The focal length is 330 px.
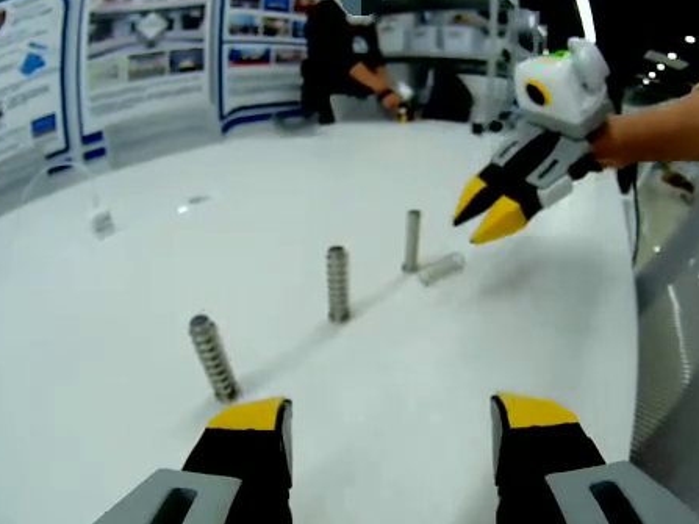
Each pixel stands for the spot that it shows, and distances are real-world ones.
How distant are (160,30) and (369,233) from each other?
2.161 metres

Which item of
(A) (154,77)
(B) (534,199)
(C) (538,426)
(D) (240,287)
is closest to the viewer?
(C) (538,426)

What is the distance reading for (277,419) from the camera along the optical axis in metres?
0.094

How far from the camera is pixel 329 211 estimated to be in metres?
0.441

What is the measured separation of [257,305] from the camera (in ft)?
0.860

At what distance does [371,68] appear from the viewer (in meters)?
1.434

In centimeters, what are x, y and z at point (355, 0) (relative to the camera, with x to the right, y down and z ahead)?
(-0.8, -122.7, 121.9)

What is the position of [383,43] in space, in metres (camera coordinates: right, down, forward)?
(0.258, -1.933, 2.478)

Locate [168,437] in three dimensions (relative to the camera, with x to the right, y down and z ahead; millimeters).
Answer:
(-106, 100, 151)

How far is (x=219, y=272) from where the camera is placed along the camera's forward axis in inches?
12.03

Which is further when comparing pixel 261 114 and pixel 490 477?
pixel 261 114

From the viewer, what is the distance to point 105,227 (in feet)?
1.219

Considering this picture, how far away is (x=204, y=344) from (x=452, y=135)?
4.044 feet

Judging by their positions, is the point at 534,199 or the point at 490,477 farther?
the point at 534,199

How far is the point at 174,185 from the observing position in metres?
0.593

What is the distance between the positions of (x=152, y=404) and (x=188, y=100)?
88.61 inches

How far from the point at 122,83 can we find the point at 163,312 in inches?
80.50

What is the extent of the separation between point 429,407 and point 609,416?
11.8 cm

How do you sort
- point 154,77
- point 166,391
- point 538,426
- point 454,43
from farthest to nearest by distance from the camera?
1. point 454,43
2. point 154,77
3. point 166,391
4. point 538,426

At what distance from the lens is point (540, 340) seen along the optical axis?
0.213 metres

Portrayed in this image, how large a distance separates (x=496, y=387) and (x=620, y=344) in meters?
0.122

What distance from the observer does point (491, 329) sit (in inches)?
9.03

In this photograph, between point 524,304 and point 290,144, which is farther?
point 290,144
